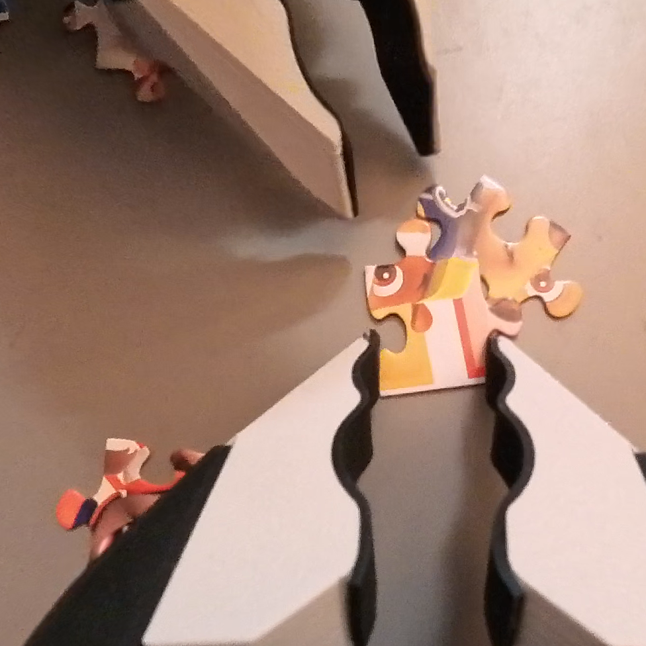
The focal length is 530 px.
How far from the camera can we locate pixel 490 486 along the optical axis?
141 millimetres

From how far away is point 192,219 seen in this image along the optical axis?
17.7 centimetres

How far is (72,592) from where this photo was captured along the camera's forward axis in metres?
0.073

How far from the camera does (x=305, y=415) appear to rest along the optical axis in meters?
0.102

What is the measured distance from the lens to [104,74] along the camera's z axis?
0.193 meters

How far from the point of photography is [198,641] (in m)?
0.064

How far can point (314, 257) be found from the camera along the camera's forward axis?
16.7cm

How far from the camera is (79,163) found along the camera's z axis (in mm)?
188
